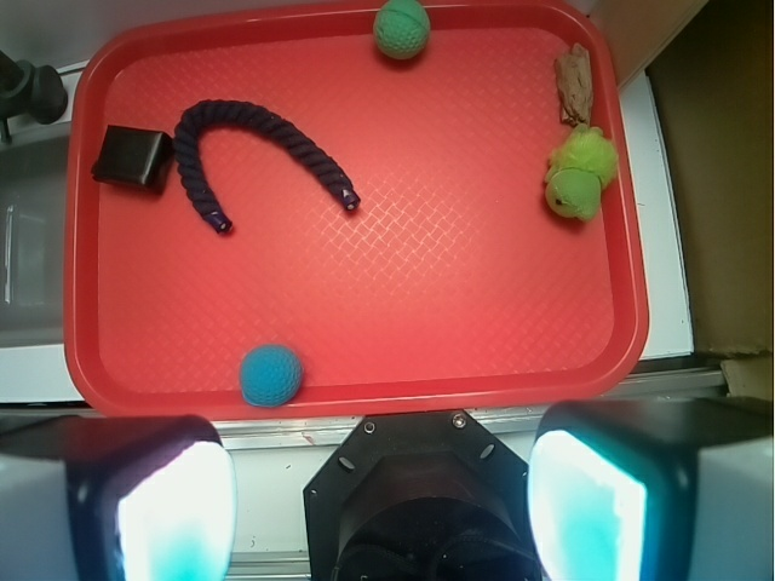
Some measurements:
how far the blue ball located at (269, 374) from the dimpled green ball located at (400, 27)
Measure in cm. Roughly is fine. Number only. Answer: 25
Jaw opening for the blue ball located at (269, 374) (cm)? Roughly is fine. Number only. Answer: 4
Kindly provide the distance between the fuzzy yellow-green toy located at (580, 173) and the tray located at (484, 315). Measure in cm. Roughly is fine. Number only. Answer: 12
